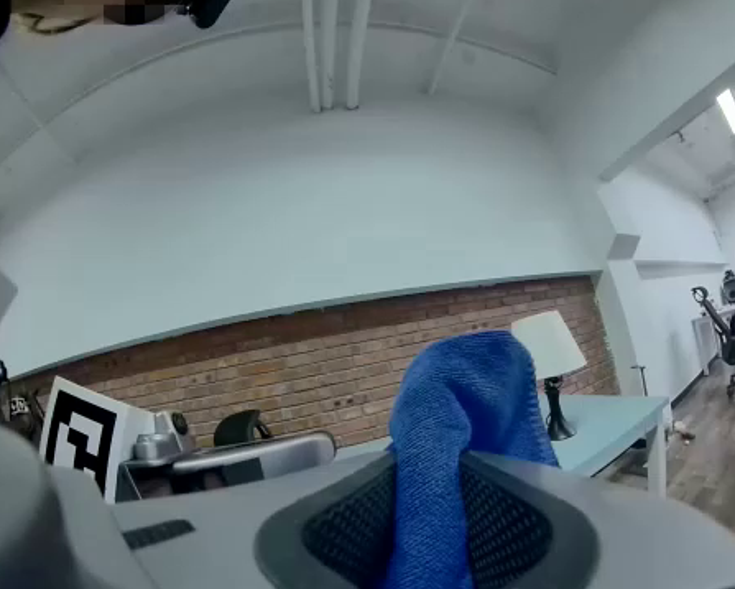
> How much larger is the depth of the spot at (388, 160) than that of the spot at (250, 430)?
0.743 m
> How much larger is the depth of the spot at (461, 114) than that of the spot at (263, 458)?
1.599 m
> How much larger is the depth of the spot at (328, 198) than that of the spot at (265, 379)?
0.190 m
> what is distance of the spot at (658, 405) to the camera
0.373 m
